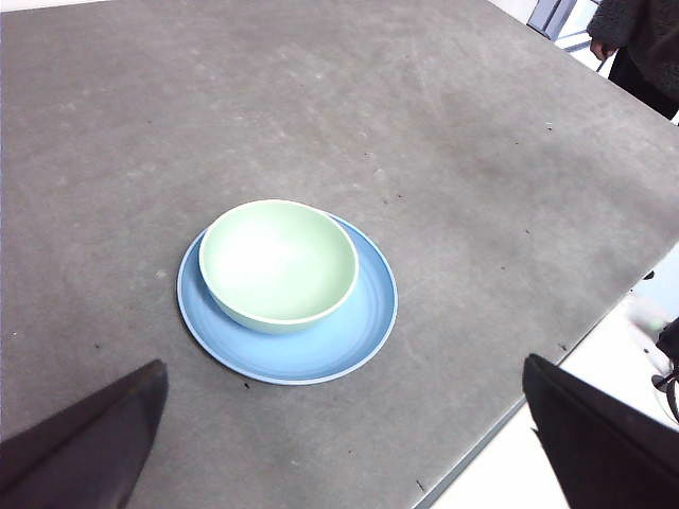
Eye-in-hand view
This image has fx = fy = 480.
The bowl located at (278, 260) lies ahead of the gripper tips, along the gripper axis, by 348 mm.
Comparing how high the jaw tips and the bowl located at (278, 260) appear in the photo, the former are lower.
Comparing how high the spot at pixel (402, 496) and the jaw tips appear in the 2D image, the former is lower.
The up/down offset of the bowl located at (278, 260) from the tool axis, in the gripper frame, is 104 mm down.
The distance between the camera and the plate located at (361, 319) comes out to 459 mm.
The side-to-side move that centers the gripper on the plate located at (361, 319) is 12 mm to the right.
